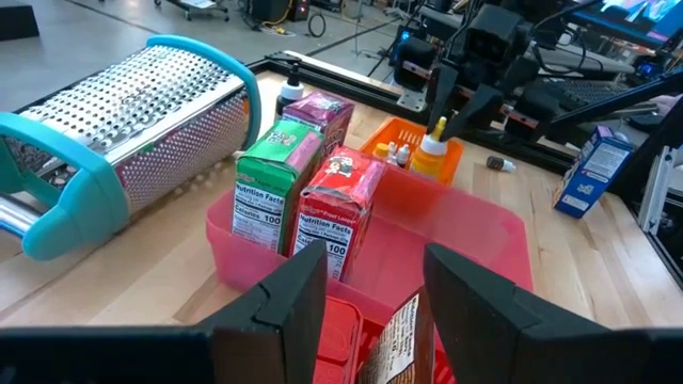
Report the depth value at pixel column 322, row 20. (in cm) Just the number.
502.9
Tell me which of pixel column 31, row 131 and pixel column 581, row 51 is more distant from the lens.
pixel column 581, row 51
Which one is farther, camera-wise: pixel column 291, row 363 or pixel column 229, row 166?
pixel column 229, row 166
